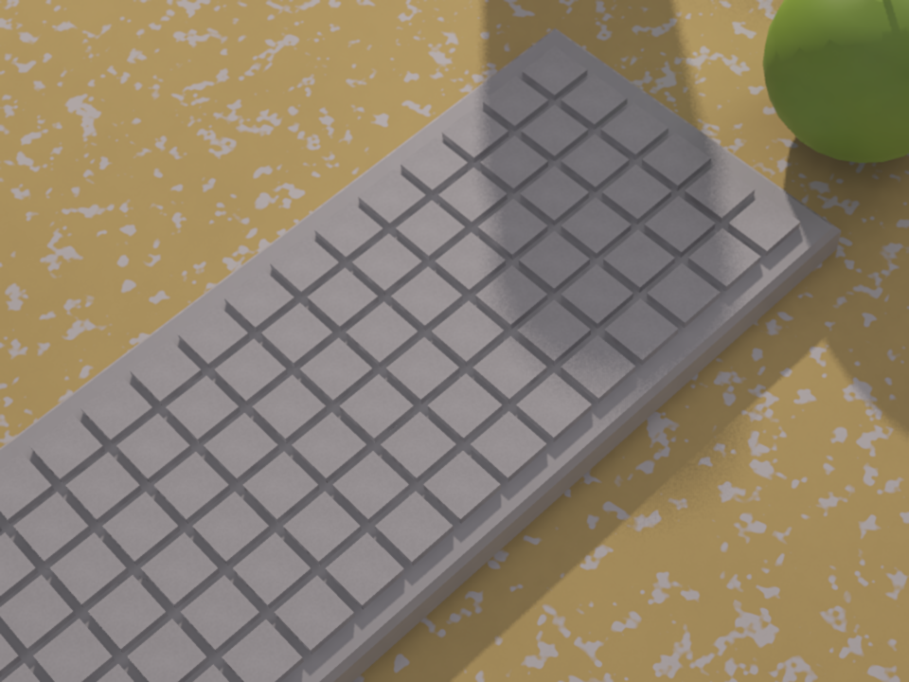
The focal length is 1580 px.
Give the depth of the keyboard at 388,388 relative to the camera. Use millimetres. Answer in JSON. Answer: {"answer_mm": 483}
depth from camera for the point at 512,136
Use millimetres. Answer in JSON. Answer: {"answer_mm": 538}
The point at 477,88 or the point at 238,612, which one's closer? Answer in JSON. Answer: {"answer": "point at 238,612"}
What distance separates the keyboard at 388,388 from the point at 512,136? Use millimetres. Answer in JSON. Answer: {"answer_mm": 108}
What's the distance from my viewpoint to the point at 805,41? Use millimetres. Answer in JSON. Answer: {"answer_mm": 500}
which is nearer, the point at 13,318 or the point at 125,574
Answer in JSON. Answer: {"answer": "point at 125,574"}
